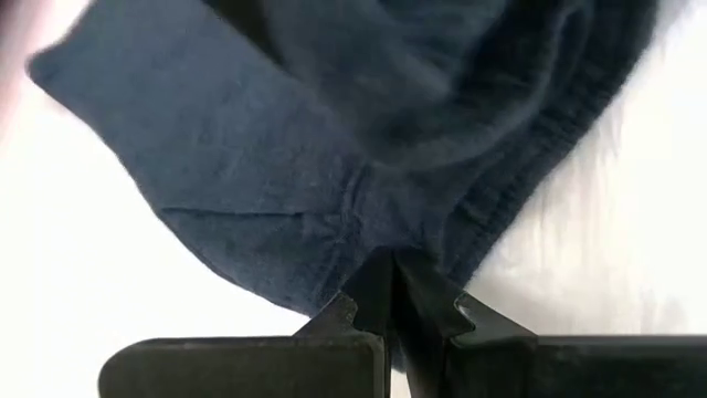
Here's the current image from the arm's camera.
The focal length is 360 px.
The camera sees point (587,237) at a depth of 5.0 inches.
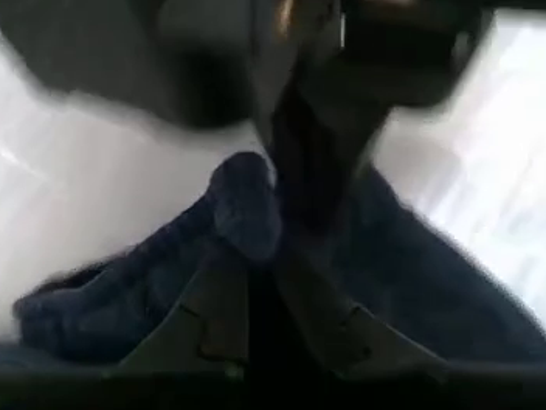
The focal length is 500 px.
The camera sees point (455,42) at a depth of 4.0 inches.
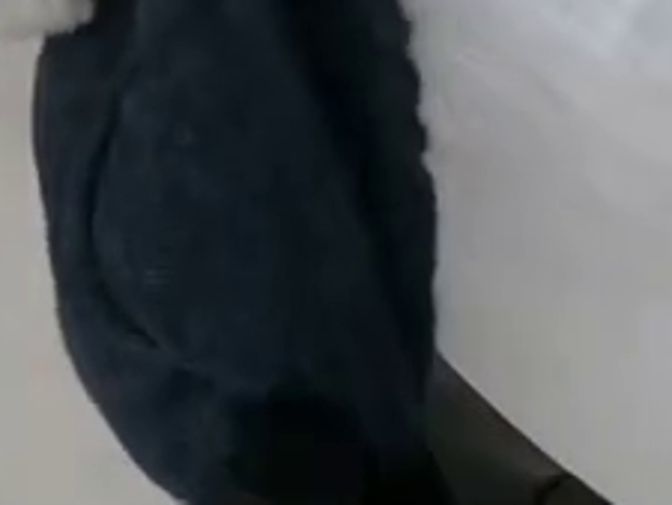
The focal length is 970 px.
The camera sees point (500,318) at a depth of 12.6 inches.
